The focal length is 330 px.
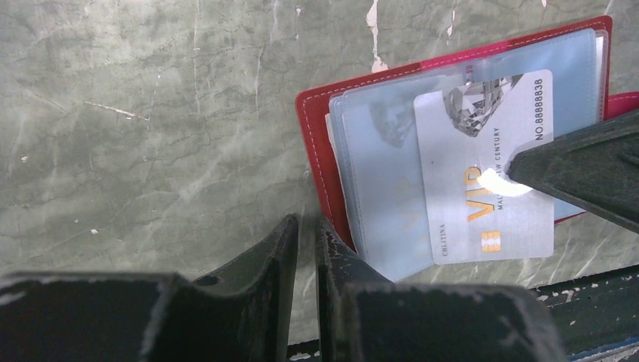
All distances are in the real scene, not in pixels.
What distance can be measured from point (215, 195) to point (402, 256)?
0.299 feet

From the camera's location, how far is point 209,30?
121 millimetres

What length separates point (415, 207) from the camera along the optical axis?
0.149 m

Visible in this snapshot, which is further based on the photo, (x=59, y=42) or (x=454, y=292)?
(x=59, y=42)

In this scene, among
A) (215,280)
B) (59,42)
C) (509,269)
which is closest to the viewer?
(215,280)

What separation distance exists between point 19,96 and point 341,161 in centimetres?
11.9

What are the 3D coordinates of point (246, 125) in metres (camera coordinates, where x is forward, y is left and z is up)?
(0.135, 0.030, 0.024)

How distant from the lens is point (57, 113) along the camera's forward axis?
118mm

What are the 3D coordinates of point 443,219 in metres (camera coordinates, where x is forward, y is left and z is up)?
(0.153, -0.059, -0.017)

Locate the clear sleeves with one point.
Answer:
[377,167]

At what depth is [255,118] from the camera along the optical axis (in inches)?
5.30

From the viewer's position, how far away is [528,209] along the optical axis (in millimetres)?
146

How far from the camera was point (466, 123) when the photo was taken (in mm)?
136

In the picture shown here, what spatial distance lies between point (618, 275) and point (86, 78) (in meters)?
0.326

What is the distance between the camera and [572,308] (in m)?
0.219

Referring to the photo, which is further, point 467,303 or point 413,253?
point 413,253

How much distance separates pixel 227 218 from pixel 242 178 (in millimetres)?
20

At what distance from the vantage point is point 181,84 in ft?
0.409
